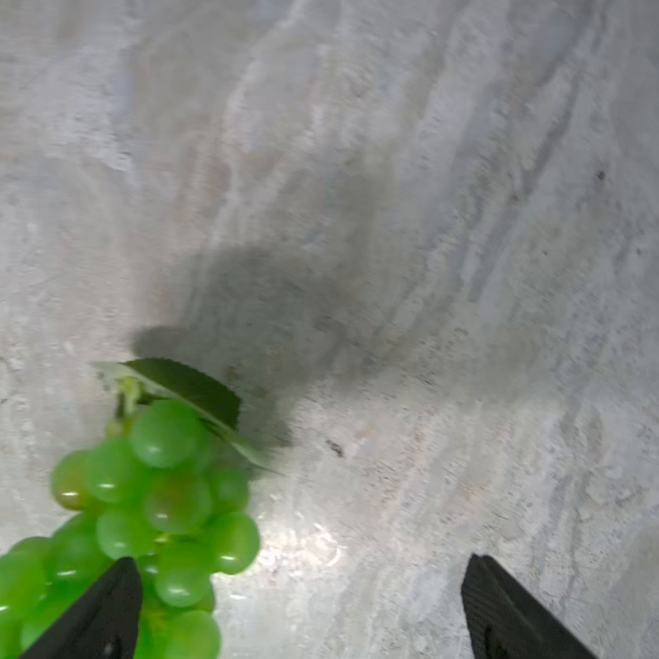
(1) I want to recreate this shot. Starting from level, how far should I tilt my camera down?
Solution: 86 degrees.
